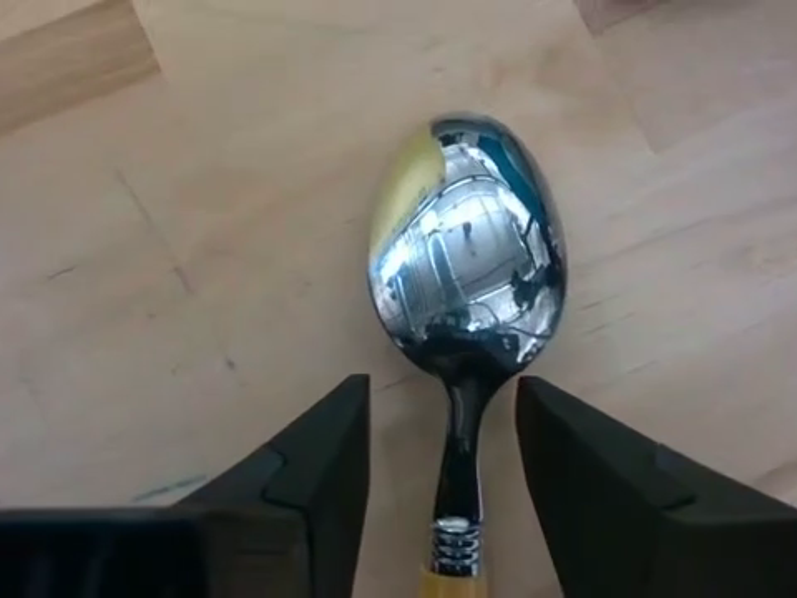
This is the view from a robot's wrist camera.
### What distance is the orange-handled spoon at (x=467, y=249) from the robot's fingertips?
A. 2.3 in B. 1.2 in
B

